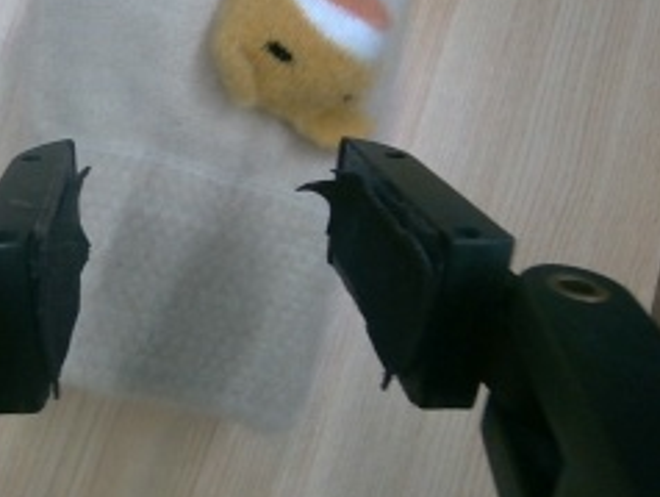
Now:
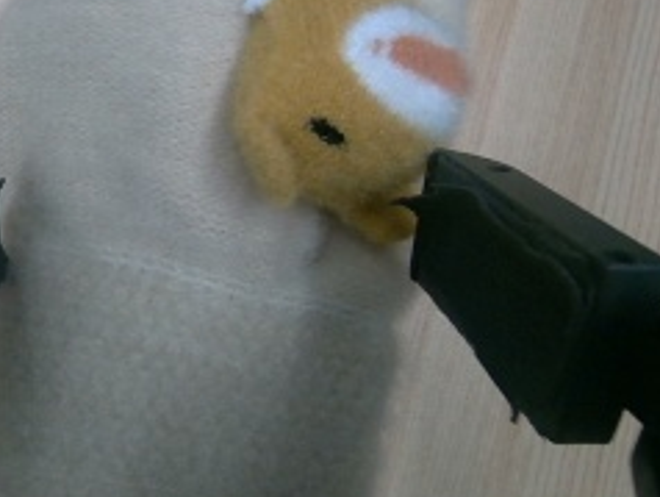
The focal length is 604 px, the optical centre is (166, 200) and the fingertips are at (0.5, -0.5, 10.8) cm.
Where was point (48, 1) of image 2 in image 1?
out of view
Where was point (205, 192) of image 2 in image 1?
[192, 99]
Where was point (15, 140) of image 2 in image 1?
[49, 64]
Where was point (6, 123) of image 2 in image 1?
[43, 52]
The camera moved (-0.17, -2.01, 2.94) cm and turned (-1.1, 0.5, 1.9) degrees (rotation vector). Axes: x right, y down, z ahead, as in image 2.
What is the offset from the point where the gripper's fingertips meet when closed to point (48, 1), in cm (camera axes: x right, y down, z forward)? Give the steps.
Match in image 1: out of view, so can't triangulate
Depth by eye ~ 10.3 cm
Right of the camera = (x - centre x) * depth / focal length = (48 - 166) * 10.3 / 604 = -2.0 cm
Down from the camera = (y - centre y) * depth / focal length = (1 - 200) * 10.3 / 604 = -3.4 cm
From the fingertips = (right, down, depth) - fingertips = (-2.0, -3.4, 10.3) - (0.5, -0.5, 10.8) = (-2.5, -2.9, -0.5) cm
Between the fingers? no
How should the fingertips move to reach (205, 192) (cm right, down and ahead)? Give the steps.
Match in image 1: (192, 99)
Lens distortion: small
With the camera's turn undone = (192, 99) rotated by (1.1, -0.5, -1.9) degrees = (183, 86)
Parallax in y = 86 - 192 = -106 px
Pixels from centre = 86 - 200 = -114 px
Depth = (focal length * move down - pixels from centre * move ahead) / parallax = (604 * (-2.01) - (-114) * 2.94) / (-106) = (-1214.04 - (-335.16)) / (-106) = -878.88 / (-106) = 8.3 cm
Right of the camera = (x - centre x) * depth / focal length = (205 - 166) * 8.3 / 604 = 0.5 cm
Down from the camera = (y - centre y) * depth / focal length = (192 - 200) * 8.3 / 604 = -0.1 cm
From the fingertips = (right, down, depth) - fingertips = (0.5, -0.1, 8.3) - (0.5, -0.5, 10.8) = (0.0, 0.4, -2.5) cm
Between the fingers? maybe
